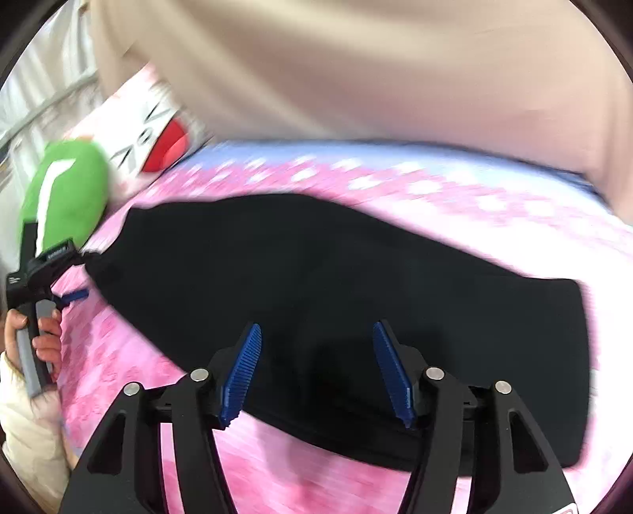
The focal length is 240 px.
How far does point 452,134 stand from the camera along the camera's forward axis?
1.100ft

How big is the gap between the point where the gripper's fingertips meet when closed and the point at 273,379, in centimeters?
6.8

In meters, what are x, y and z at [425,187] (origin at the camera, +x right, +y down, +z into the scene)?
(0.162, -0.117, 0.326)

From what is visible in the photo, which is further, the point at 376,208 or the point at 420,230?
the point at 376,208

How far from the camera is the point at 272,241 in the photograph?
245mm

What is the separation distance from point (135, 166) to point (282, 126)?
400mm

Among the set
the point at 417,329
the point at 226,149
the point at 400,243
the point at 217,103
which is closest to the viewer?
the point at 417,329

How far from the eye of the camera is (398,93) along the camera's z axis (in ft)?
0.970

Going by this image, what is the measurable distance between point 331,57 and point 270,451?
1.552 ft

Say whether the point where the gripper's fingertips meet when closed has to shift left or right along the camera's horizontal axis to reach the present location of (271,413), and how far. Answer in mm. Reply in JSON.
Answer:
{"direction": "left", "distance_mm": 33}

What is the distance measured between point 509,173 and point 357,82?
1.011 ft

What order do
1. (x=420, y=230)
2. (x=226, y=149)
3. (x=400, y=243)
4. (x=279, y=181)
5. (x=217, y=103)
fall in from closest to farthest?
(x=400, y=243)
(x=420, y=230)
(x=279, y=181)
(x=217, y=103)
(x=226, y=149)

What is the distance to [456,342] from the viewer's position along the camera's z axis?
0.156 metres

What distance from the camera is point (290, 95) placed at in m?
0.395

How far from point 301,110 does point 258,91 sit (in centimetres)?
10.3

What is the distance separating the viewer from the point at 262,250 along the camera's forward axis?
0.793 ft

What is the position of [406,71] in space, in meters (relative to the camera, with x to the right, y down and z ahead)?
(0.128, -0.280, 0.252)

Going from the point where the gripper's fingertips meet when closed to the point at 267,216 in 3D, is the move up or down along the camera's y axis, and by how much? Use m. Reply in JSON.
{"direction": "up", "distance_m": 0.093}

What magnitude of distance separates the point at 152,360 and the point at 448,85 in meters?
0.514

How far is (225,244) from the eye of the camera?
10.12 inches

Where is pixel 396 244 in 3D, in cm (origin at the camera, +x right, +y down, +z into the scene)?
(7.8, -2.1, 23.2)

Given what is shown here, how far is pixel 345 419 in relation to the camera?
5.32 inches

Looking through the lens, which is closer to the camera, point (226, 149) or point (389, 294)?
point (389, 294)

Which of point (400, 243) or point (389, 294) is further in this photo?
point (400, 243)

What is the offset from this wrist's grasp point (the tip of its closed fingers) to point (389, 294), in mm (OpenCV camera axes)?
(58, -13, 63)

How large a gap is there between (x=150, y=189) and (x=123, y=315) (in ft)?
1.475

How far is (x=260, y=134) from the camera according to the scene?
1.738ft
